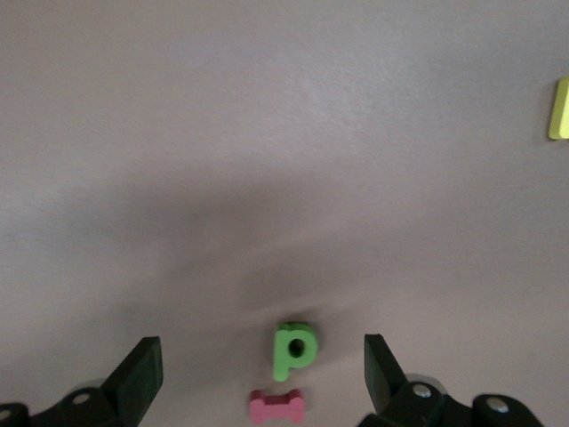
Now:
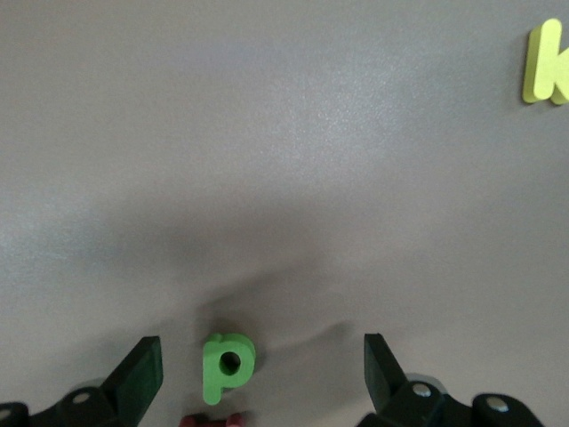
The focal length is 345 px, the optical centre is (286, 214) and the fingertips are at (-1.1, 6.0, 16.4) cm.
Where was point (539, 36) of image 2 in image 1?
[566, 87]
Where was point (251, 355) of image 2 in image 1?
[315, 341]
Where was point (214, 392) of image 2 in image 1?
[283, 371]
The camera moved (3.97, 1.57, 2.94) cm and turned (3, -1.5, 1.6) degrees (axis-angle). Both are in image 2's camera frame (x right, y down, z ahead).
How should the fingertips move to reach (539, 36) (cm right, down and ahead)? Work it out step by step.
Same point in image 1: (566, 87)
Lens distortion: small
Corrected for the turn = (566, 87) rotated by (-3, 1.5, -1.6) degrees = (572, 97)
Shift in y = 97 − 36 = 61 px
Pixels from centre = 97 − 214 = -117 px
Depth = (focal length × move down − pixels from centre × move ahead) / shift = (345 × 1.57 − (-117) × 2.94) / 61 = (541.65 − (-343.98)) / 61 = 885.63 / 61 = 14.5 cm
Right of the camera = (x − centre x) × depth / focal length = (539 − 286) × 14.5 / 345 = 10.6 cm
Down from the camera = (y − centre y) × depth / focal length = (36 − 214) × 14.5 / 345 = -7.5 cm
Offset = (right, down, depth) − fingertips = (10.6, -7.5, 14.5) − (-1.1, 6.0, 16.4) = (11.7, -13.5, -1.9) cm
Would closing now pinch that exact spot? no
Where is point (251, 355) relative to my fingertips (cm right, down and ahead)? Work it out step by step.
Same point in image 1: (315, 341)
Lens distortion: small
Corrected for the turn = (315, 341) rotated by (-3, 1.5, -1.6) degrees = (329, 361)
Shift in x = 329 − 251 = 78 px
Pixels from centre = 329 − 286 = 43 px
Depth = (focal length × move right − pixels from centre × move ahead) / shift = (345 × 3.97 − 43 × 2.94) / 78 = (1369.65 − 126.42) / 78 = 1243.23 / 78 = 15.9 cm
Right of the camera = (x − centre x) × depth / focal length = (251 − 286) × 15.9 / 345 = -1.6 cm
Down from the camera = (y − centre y) × depth / focal length = (355 − 214) × 15.9 / 345 = 6.5 cm
Offset = (right, down, depth) − fingertips = (-1.6, 6.5, 15.9) − (-1.1, 6.0, 16.4) = (-0.5, 0.5, -0.5) cm
Would closing now pinch that exact spot? yes
